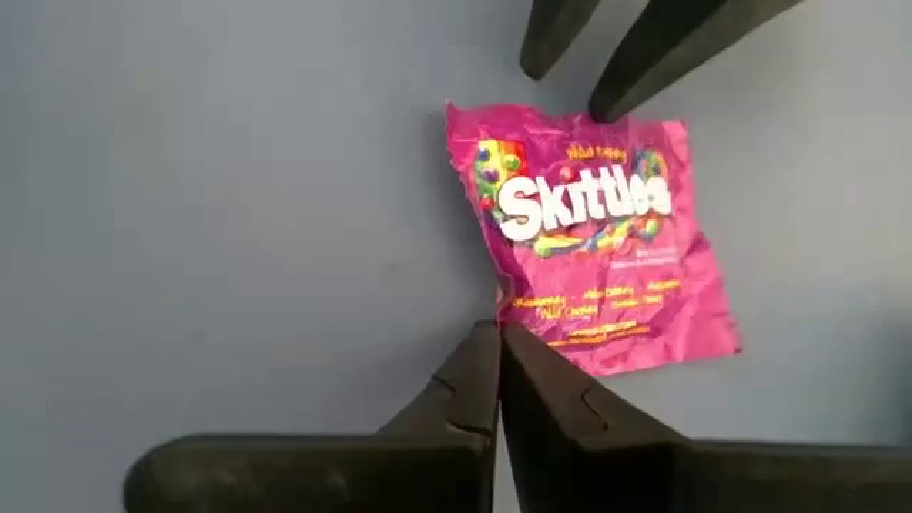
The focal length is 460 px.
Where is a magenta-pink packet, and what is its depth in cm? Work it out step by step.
Position in the image: (577, 183)
Endpoints: (562, 118), (626, 371)
Apparent size = √((626 - 562)² + (371 - 118)²) = 261 px
Physical size ≈ 6.6 cm
Distance = focal length · physical size / apparent size = 460 · 6.6 / 261 = 11.6 cm
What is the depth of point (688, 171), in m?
0.128
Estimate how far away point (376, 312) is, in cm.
10.3
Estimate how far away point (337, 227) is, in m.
0.102
